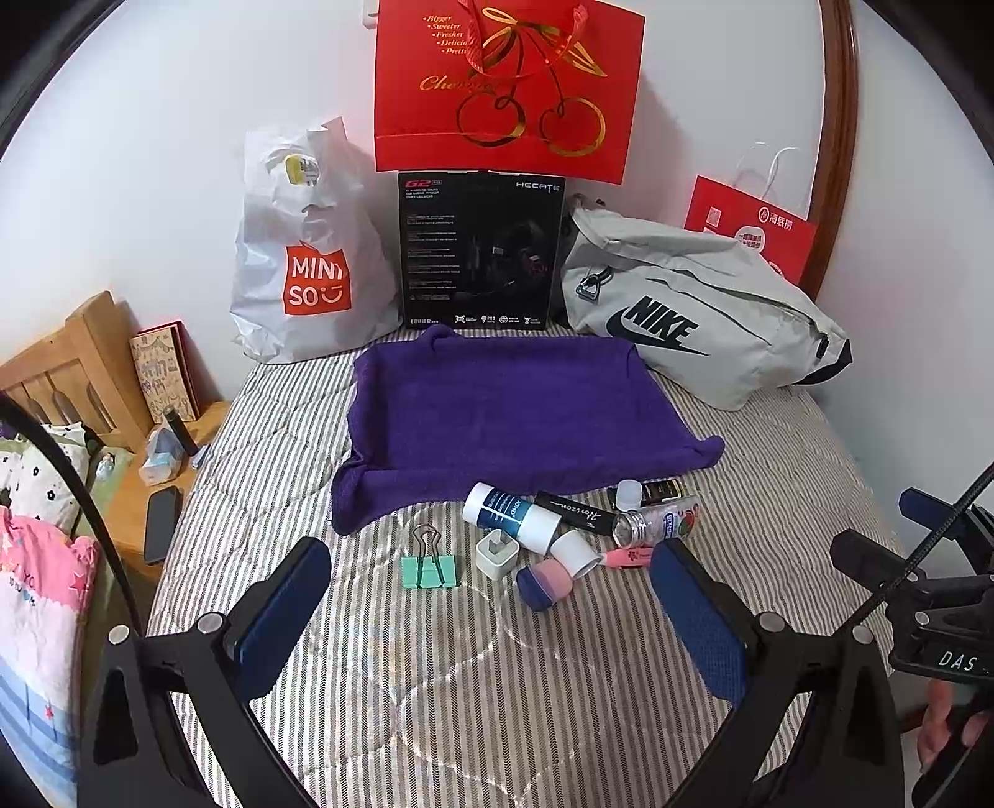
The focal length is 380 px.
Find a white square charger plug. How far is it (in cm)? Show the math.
Pixel: (497, 555)
Opposite edges: (480, 571), (512, 539)
Size in the image = sqrt((512 - 480)^2 + (571 - 539)^2) = 45 px
Actual size: about 3.5 cm
Depth = focal length * actual size / size in the image = 380 * 3.5 / 45 = 29.6 cm
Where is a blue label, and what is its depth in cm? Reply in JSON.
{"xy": [512, 517], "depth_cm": 29.0}
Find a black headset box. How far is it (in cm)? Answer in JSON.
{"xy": [481, 249], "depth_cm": 45.9}
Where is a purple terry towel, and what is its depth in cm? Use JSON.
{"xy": [509, 397], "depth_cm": 43.2}
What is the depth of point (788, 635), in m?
0.055
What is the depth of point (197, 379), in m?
0.645
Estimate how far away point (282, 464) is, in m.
0.354
